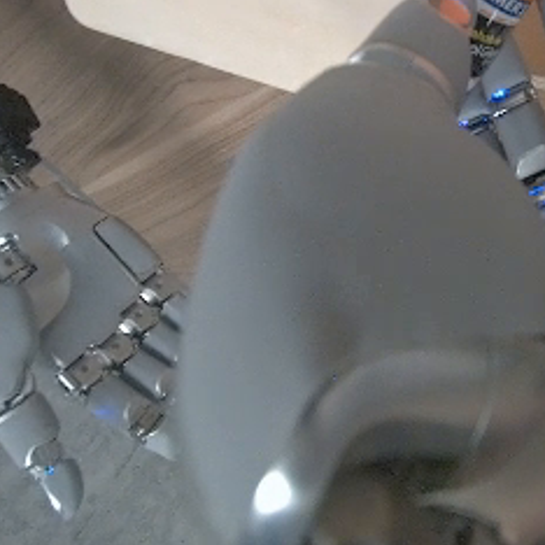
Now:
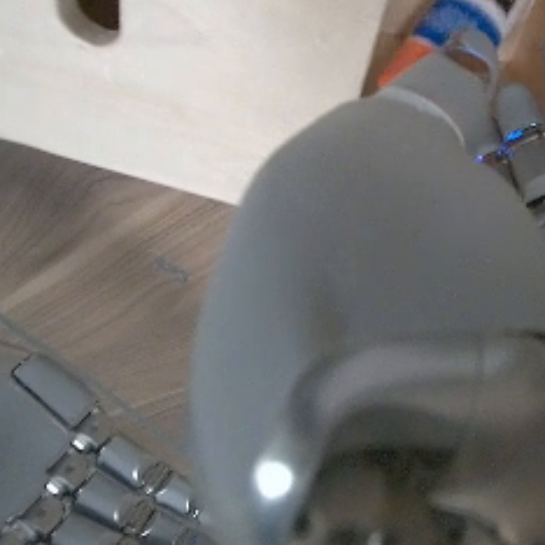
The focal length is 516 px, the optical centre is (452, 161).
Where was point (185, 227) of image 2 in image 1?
[256, 130]
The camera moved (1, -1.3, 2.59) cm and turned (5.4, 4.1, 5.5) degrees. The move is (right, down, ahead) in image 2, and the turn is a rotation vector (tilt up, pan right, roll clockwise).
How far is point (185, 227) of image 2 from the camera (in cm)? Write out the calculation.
In image 1: (256, 130)
Lens distortion: small
Corrected for the turn = (256, 130) rotated by (-5.4, -4.1, -5.5) degrees = (213, 200)
Disparity in x = 213 − 185 = 28 px
Pixels from centre = 213 − 452 = -239 px
Depth = (focal length × move right − pixels from centre × move ahead) ÷ disparity = (516 × 1 − (-239) × 2.59) ÷ 28 = (516 − (-619.01)) ÷ 28 = 1135.01 ÷ 28 = 40.5 cm
